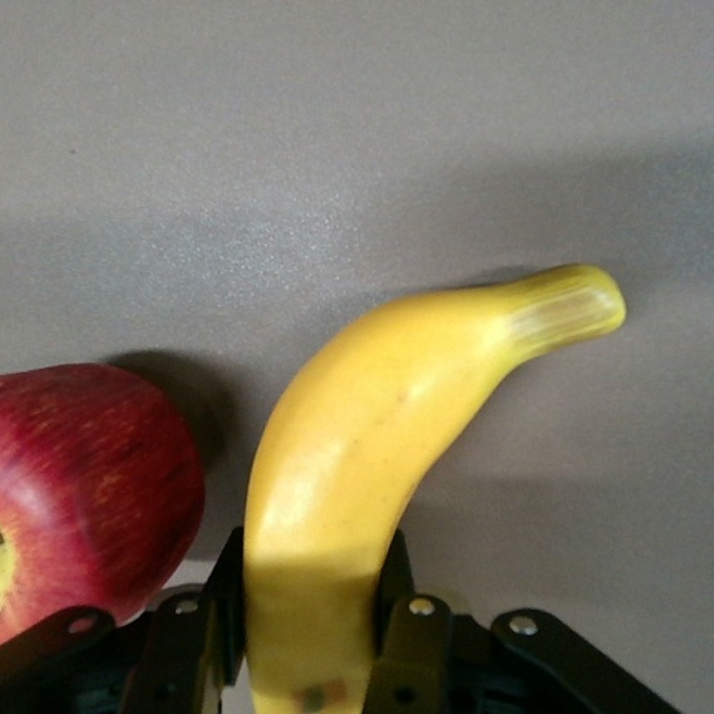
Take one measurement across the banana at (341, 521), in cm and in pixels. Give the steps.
Actual span: about 10.2 cm
Opposite edges: (249, 659), (502, 284)
Span in the image = sqrt((502 - 249)^2 + (659 - 284)^2) = 452 px
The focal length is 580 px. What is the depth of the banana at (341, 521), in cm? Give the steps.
Depth = focal length * actual span / span in the image = 580 * 10.2 / 452 = 13.1 cm
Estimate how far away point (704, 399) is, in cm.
14.2
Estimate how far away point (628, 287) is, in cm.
14.1
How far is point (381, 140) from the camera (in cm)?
14.7
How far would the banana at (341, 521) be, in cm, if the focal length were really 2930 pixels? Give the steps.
Depth = focal length * actual span / span in the image = 2930 * 10.2 / 452 = 66.1 cm
